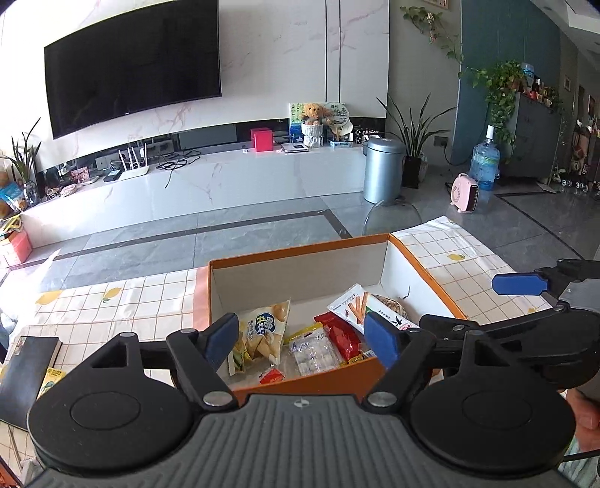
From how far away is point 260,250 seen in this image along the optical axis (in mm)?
1323

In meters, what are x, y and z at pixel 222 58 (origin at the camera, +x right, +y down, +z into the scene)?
(-0.484, -1.175, 1.366)

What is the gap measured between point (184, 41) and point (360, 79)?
1188 millimetres

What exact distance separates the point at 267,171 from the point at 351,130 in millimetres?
656

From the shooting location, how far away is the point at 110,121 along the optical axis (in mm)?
1349

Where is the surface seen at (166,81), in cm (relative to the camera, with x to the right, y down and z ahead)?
(-78.2, -98.3, 126.9)

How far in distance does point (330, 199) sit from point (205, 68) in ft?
3.723

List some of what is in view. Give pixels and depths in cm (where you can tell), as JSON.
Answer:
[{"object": "bin", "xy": [382, 169], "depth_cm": 158.6}, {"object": "dark book", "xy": [27, 369]}, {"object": "red packet", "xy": [339, 333], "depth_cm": 39.0}, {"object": "yellow chip bag", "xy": [262, 330], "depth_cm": 34.8}, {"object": "yellow packet", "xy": [51, 379]}, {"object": "orange box", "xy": [300, 252], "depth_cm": 41.5}]

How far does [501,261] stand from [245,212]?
1.377m

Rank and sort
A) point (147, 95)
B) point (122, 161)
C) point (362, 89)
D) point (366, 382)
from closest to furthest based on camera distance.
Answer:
1. point (366, 382)
2. point (147, 95)
3. point (122, 161)
4. point (362, 89)

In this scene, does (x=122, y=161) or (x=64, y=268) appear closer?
(x=64, y=268)

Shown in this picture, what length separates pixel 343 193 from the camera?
1.851m

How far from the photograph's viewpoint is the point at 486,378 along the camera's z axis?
0.195 ft

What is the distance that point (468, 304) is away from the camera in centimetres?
45.2

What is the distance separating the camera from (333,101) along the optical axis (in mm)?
1710

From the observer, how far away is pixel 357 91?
170.5cm

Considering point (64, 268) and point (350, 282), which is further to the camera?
point (64, 268)

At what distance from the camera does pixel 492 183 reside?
2017mm
